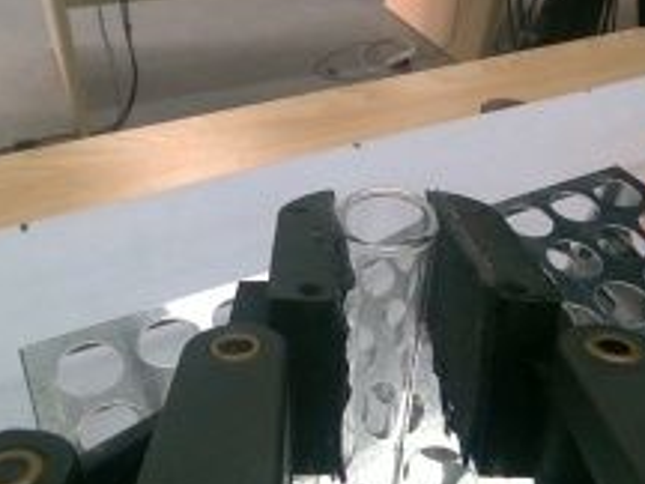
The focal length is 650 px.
[INFO] the point at (79, 383) z-depth: 0.179 meters
[INFO] range to the point at (595, 234): 0.241 meters
[INFO] the point at (613, 43) depth: 0.599 meters
[INFO] the point at (240, 52) range from camera: 2.009 meters
